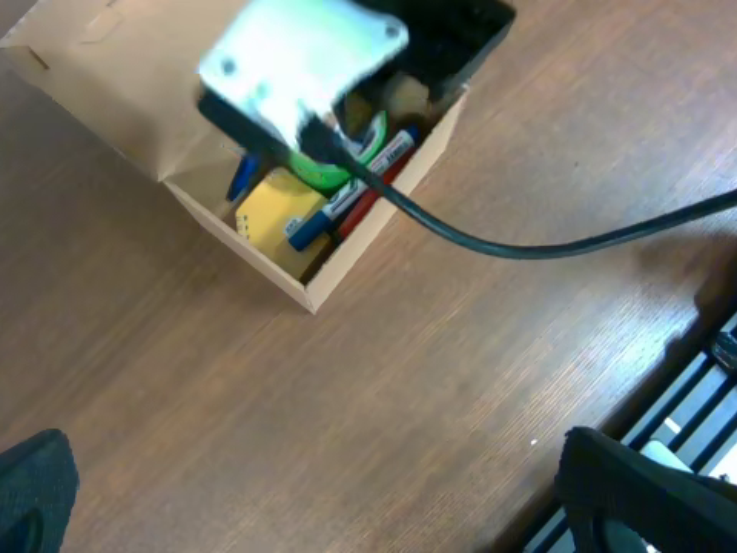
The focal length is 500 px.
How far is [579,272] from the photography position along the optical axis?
1.453ft

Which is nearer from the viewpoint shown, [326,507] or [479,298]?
[326,507]

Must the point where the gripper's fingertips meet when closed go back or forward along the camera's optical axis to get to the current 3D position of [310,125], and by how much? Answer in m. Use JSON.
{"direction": "forward", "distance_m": 0.113}

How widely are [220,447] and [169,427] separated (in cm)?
4.6

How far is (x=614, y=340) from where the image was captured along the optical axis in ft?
1.417

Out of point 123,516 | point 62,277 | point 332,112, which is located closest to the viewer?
point 332,112

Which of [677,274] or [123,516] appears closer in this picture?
[123,516]

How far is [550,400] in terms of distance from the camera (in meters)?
0.419

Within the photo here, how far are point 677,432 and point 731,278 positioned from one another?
0.479ft

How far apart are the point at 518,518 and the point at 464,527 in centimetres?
4.3

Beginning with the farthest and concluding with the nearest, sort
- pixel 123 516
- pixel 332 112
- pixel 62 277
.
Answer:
pixel 62 277
pixel 123 516
pixel 332 112

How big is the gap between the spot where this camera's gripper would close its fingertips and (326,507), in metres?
0.337

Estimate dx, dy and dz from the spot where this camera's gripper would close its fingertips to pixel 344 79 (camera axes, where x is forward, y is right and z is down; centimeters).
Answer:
(11.4, -0.1, -11.7)

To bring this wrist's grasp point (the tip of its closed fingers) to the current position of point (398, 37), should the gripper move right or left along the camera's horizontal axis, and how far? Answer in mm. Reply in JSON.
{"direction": "right", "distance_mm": 22}

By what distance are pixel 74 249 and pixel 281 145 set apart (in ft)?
1.076

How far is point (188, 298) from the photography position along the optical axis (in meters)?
0.427

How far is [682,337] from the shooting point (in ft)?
1.426

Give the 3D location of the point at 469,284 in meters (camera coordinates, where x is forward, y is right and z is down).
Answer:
(0.437, 0.085, 0.007)

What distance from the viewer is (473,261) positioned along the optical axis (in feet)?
1.449

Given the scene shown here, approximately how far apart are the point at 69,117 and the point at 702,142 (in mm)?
591

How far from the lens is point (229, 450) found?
1.315 ft

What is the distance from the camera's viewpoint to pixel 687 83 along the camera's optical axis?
1.590 feet

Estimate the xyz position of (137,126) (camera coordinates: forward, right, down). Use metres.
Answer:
(0.349, -0.169, -0.109)

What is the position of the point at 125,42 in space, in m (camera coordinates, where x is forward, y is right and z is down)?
(0.363, -0.186, -0.179)

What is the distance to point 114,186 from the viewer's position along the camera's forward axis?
17.60 inches

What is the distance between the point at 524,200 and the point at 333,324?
20.1cm

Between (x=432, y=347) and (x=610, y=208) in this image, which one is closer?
(x=432, y=347)
